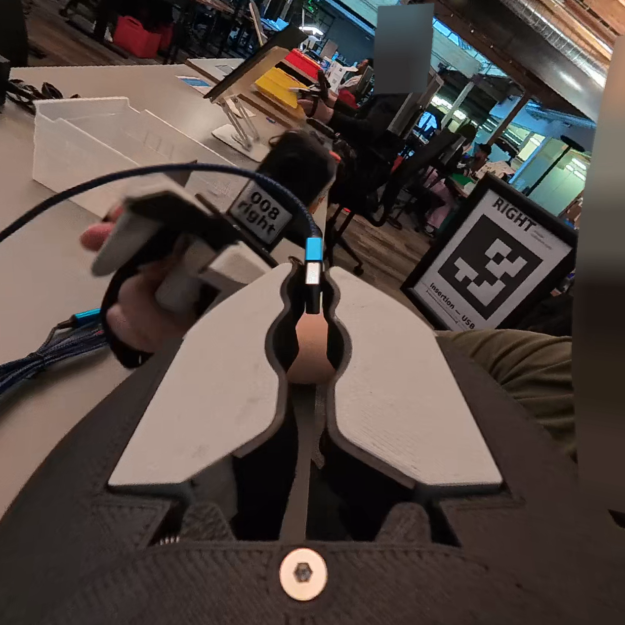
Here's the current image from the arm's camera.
### Which is closer: the spot at pixel (80,285), the spot at pixel (296,143)?
the spot at pixel (296,143)

### Could you estimate how far the spot at pixel (179,408) is from the camera, in centimetres?
7.8 cm

### Looking at this photo, what's the depth of the spot at pixel (213,176), in centimetres?
68.6 cm

### What is the distance between the camera and the spot at pixel (397,422), in centimetres?
7.5 cm

### Is the camera more than 400 cm away from the spot at pixel (205,80)? Yes or no?
no

